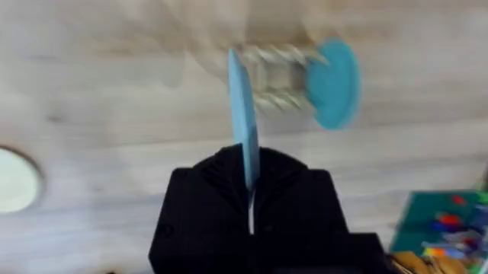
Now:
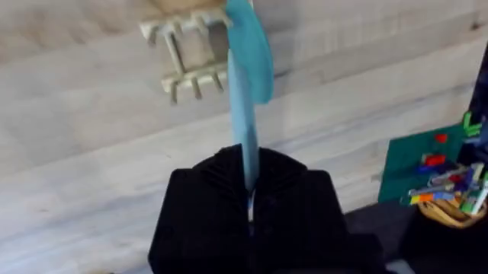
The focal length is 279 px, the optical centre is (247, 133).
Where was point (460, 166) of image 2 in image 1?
[470, 229]
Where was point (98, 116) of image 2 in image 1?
[179, 113]
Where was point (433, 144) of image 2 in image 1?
[449, 204]
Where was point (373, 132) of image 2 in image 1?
[399, 180]
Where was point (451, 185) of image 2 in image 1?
[461, 244]
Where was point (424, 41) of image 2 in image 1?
[455, 109]
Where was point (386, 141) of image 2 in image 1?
[407, 192]
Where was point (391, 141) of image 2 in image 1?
[411, 193]
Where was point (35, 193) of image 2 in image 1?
[97, 170]
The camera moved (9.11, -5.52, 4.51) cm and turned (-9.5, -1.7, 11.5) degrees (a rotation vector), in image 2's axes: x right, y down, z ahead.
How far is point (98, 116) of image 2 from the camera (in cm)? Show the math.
Match in image 1: (179, 113)
Lens distortion: small
Without the rotation = (179, 113) rotated by (9.5, 1.7, -11.5) degrees = (179, 80)
Disparity in x = 179 − 98 = 81 px
Pixels from centre = 179 − 247 = -68 px
Depth = (focal length × move right − pixels from centre × move ahead) ÷ disparity = (279 × 9.11 − (-68) × 4.51) ÷ 81 = (2541.69 − (-306.68)) ÷ 81 = 2848.37 ÷ 81 = 35.2 cm
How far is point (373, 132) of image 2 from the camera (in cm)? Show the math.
Match in image 1: (399, 180)
Lens distortion: small
Without the rotation = (399, 180) rotated by (9.5, 1.7, -11.5) degrees = (411, 102)
Disparity in x = 411 − 373 = 38 px
Pixels from centre = 411 − 247 = 164 px
Depth = (focal length × move right − pixels from centre × move ahead) ÷ disparity = (279 × 9.11 − 164 × 4.51) ÷ 38 = (2541.69 − 739.64) ÷ 38 = 1802.05 ÷ 38 = 47.4 cm
